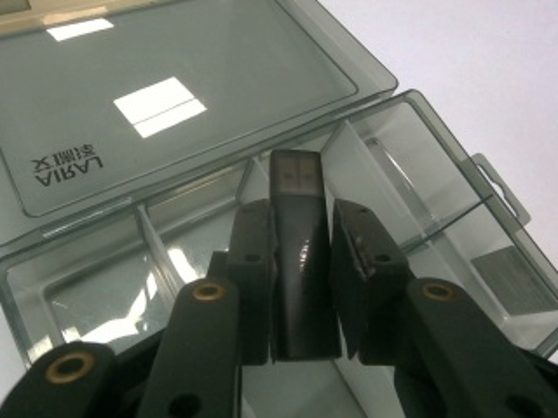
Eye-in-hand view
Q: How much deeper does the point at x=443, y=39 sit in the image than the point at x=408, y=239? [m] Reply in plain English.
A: Looks like 0.111 m.
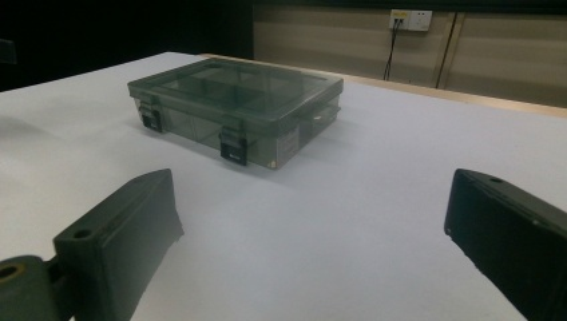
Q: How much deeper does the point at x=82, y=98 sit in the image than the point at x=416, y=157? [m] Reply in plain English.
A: Looks like 0.150 m.
